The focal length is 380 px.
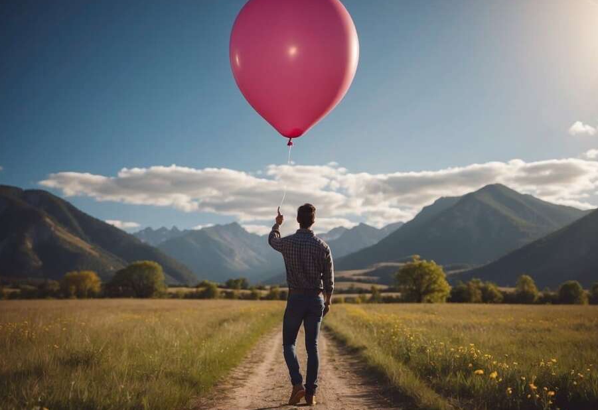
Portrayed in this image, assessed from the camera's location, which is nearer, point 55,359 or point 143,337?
point 55,359

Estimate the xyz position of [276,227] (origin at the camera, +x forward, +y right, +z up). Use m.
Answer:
(6.08, -0.36, -0.37)

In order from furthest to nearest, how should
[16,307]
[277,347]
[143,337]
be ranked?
[16,307], [277,347], [143,337]

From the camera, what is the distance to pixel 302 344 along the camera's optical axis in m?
12.7

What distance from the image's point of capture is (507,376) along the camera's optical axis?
5.66 metres

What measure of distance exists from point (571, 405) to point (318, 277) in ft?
12.1

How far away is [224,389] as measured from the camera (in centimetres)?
655

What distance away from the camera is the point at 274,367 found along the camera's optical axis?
8.74m

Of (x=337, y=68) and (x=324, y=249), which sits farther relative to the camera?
(x=337, y=68)

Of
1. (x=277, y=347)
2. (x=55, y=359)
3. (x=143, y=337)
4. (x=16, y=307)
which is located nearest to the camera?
(x=55, y=359)

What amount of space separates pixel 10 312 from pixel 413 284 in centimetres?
5174

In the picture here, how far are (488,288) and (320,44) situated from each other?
81.7 m

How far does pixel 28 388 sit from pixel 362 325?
13.5m

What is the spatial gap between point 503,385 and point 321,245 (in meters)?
3.30

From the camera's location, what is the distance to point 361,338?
40.5 feet

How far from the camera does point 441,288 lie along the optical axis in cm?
5912

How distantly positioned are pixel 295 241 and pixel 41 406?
3711mm

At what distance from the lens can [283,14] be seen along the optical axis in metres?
7.06

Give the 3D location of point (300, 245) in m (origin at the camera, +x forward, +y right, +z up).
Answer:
(5.69, 0.02, -0.60)

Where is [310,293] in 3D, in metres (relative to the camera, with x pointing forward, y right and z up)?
(5.60, 0.17, -1.32)

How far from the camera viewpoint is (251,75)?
7272 mm

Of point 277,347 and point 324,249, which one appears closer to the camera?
point 324,249

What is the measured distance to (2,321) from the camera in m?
13.7
